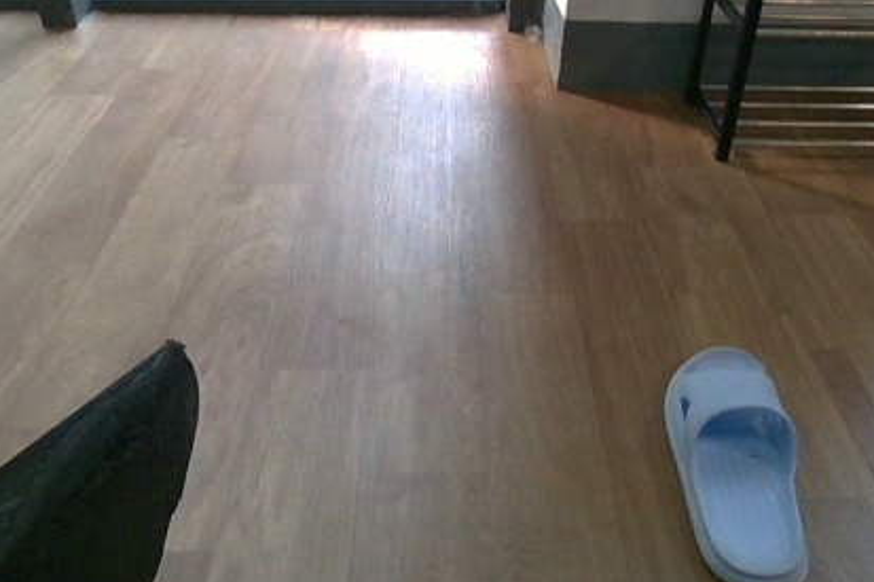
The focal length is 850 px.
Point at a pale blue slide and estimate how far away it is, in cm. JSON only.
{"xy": [733, 432], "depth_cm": 72.5}
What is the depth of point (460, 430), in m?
0.752
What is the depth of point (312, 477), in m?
0.707
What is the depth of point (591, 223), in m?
1.028
